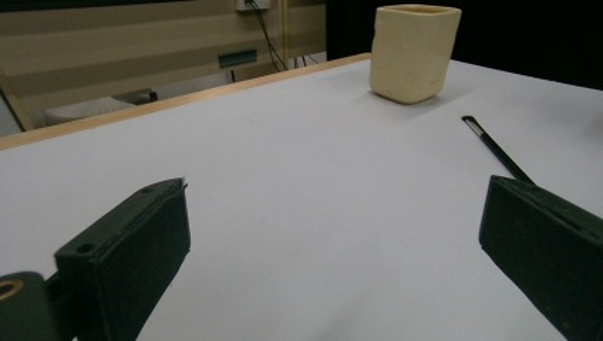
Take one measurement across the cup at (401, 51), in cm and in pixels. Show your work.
True size ≈ 9.9 cm
Edge pixels: (371, 48), (450, 58)
Size in pixels = √((450 - 371)² + (58 - 48)²) = 80 px
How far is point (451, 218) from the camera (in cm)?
22.6
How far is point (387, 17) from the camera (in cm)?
36.7
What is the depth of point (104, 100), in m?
1.710
